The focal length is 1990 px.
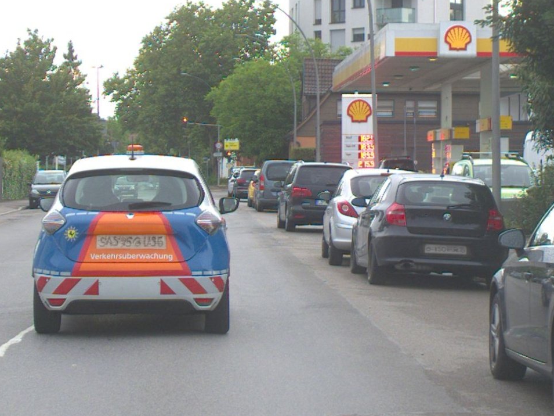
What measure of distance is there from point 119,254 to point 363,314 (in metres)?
3.77

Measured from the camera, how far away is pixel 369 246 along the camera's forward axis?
90.7 ft

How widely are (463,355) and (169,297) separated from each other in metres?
2.42

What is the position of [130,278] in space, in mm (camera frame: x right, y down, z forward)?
(-1202, 571, 16271)

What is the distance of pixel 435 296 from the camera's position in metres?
22.4

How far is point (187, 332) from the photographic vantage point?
17.2 m

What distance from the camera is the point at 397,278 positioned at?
24.8 metres

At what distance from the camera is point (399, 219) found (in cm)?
2432

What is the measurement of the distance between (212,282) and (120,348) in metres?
0.98

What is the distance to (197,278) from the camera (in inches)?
643

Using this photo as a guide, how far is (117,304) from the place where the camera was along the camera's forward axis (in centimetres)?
1627

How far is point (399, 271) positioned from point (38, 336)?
857cm

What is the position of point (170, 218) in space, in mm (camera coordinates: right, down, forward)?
(-877, 83, 16360)

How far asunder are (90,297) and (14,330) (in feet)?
4.46

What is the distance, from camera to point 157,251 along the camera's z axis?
1638cm

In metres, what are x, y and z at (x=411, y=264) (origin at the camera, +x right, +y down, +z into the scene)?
(1.67, 0.70, 24.73)

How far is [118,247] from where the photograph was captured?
53.5 ft
